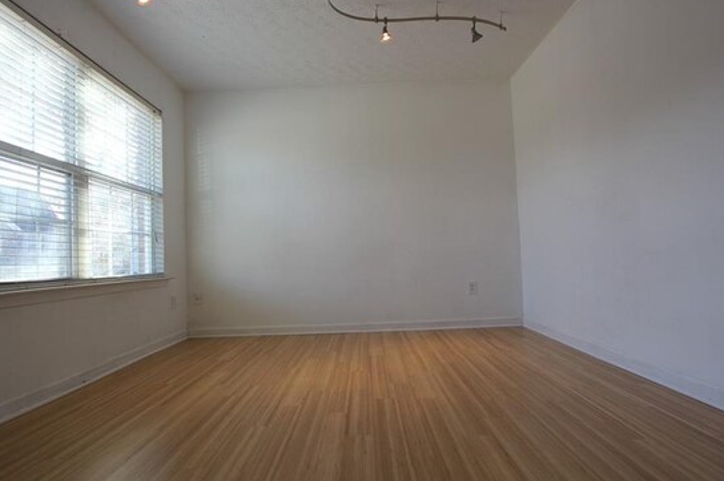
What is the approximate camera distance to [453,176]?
164 inches

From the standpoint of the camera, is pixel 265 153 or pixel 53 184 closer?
pixel 53 184

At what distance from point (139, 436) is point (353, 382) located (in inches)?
48.6

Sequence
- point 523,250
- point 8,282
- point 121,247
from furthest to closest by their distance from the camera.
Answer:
1. point 523,250
2. point 121,247
3. point 8,282

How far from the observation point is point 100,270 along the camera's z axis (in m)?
2.74

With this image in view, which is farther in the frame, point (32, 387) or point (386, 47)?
point (386, 47)

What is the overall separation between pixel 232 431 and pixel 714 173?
2.76 meters

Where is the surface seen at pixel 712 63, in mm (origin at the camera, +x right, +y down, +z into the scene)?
(1799, -913, 1863)

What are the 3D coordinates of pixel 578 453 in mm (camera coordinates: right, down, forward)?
(893, 881, 1525)

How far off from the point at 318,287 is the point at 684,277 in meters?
3.07

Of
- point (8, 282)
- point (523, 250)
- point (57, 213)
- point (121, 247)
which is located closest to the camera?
point (8, 282)

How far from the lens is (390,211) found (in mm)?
4127

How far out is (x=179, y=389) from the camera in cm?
238

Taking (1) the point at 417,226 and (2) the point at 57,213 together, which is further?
(1) the point at 417,226

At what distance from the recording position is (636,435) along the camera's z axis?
166 cm

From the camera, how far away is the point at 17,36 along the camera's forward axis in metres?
2.08

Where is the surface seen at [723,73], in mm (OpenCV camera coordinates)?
(1805, -836, 1816)

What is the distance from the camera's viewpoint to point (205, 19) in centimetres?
287

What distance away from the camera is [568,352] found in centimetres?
301

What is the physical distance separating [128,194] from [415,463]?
3.09 meters

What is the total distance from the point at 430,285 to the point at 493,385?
184 cm

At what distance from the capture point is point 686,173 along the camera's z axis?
2.04 metres

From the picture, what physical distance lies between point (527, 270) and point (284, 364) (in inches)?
108
